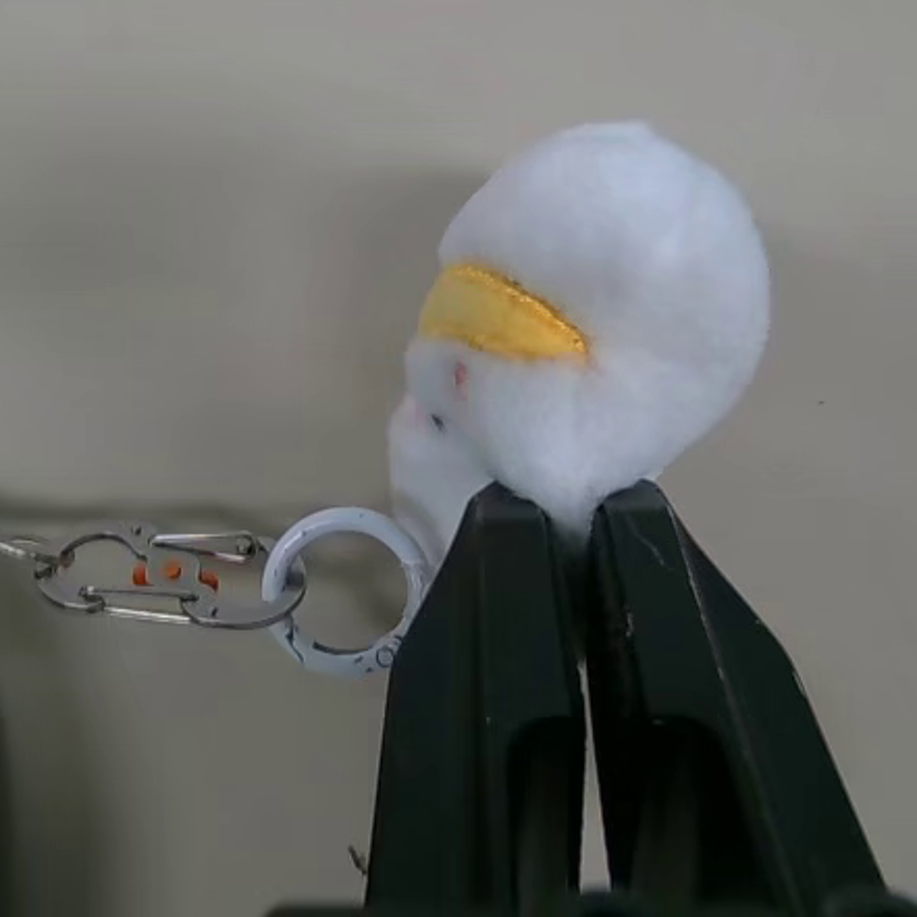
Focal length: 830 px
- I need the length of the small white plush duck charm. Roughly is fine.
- It's about 5 cm long.
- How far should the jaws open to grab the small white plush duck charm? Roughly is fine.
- Something like 4 cm.
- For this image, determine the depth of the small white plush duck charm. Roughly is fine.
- It's about 8 cm away.
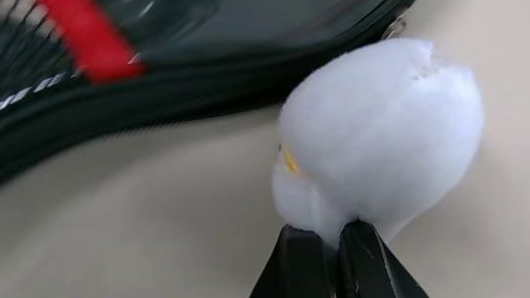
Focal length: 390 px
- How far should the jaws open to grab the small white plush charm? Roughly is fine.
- Something like 5 cm.
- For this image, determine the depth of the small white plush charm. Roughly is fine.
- It's about 7 cm away.
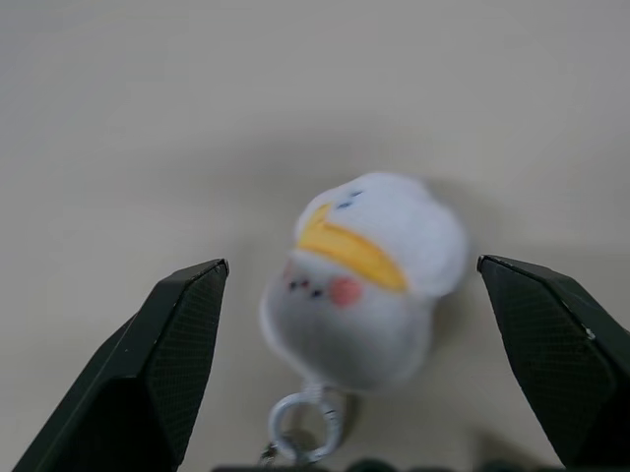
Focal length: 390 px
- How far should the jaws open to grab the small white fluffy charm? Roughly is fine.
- Something like 4 cm.
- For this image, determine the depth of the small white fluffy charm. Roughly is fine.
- It's about 10 cm away.
